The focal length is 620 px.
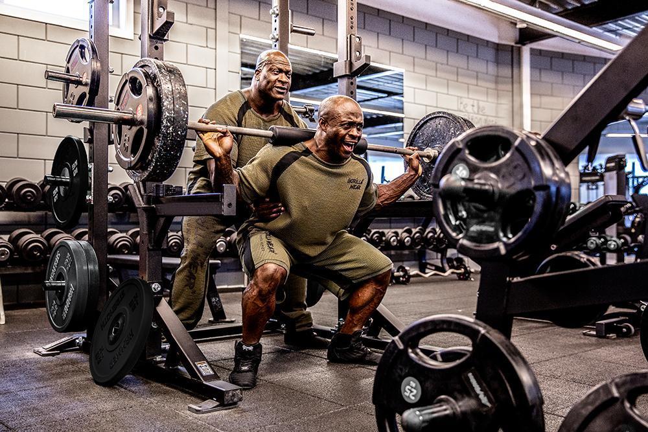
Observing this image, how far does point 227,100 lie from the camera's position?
2865 mm

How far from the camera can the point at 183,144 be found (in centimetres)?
218

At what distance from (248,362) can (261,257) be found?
39 centimetres

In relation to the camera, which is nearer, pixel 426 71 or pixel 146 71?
pixel 146 71

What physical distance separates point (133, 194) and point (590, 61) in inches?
306

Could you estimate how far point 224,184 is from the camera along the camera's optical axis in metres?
2.04

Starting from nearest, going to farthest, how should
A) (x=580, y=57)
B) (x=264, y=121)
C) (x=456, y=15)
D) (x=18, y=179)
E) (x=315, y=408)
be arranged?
(x=315, y=408)
(x=264, y=121)
(x=18, y=179)
(x=456, y=15)
(x=580, y=57)

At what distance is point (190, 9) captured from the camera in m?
5.37

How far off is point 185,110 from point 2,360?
1465 mm

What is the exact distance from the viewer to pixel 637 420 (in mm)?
987

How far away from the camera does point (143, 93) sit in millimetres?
2180

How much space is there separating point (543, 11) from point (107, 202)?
5.42m

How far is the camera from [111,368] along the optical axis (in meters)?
2.20

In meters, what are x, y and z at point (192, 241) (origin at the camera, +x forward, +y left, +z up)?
(2.83, 0.60, -0.12)

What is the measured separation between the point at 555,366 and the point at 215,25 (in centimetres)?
423

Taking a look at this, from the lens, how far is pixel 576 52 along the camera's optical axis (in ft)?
27.5

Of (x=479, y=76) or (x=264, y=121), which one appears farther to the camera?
(x=479, y=76)

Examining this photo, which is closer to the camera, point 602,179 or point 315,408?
point 315,408

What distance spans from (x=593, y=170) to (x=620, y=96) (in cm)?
552

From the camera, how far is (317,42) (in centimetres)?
628

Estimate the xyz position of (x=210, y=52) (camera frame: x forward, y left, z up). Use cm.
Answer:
(548, 101, 145)

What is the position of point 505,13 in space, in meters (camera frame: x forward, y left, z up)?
(6.17, -1.81, 2.02)

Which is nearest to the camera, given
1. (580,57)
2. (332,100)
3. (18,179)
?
(332,100)
